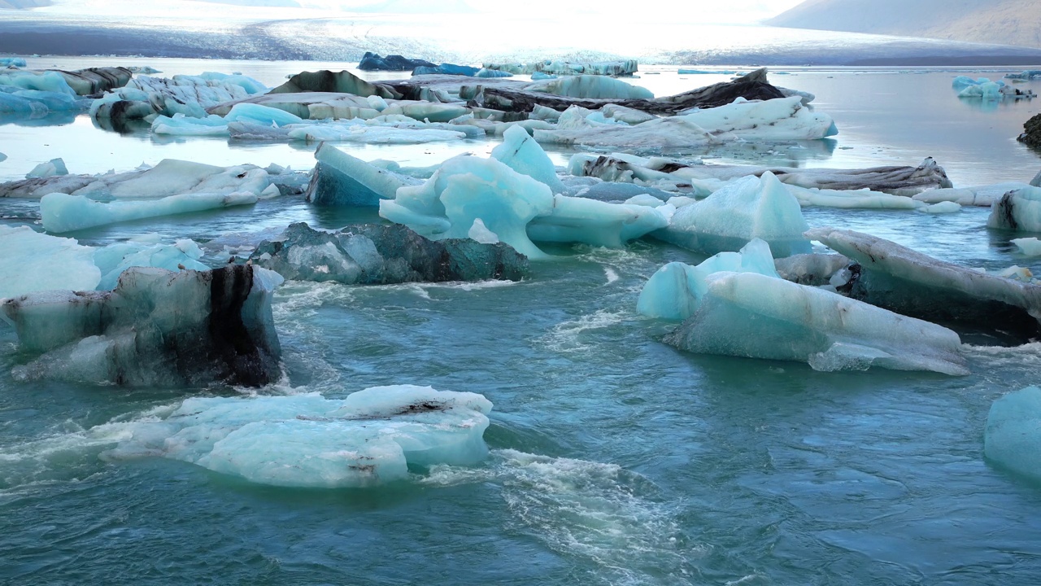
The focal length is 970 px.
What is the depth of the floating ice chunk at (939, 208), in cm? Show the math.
Edge pixels: (917, 209), (960, 205)
True size ≈ 42.3 cm
Apparent size = √((960 - 917)² + (209 - 205)²) = 43 px
Depth = focal length · true size / apparent size = 970 · 42.3 / 43 = 954.2 cm
